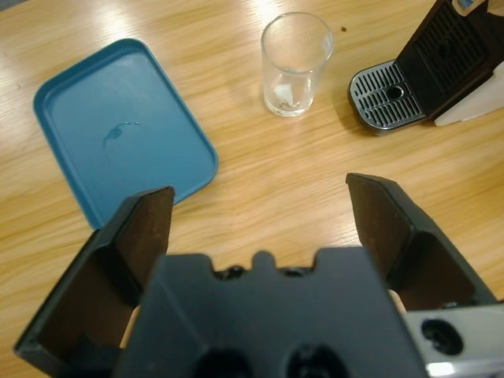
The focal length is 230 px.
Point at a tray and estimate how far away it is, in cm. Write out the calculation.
Location: (119, 138)
Opposite edges: (61, 170), (182, 101)
Size in the image = sqrt((182 - 61)**2 + (170 - 101)**2) = 139 px
True size ~ 17.2 cm
Distance from the camera = focal length * true size / size in the image = 230 * 17.2 / 139 = 28.5 cm
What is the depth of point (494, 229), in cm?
27.7
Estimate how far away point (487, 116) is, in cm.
30.3
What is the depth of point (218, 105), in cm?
30.8
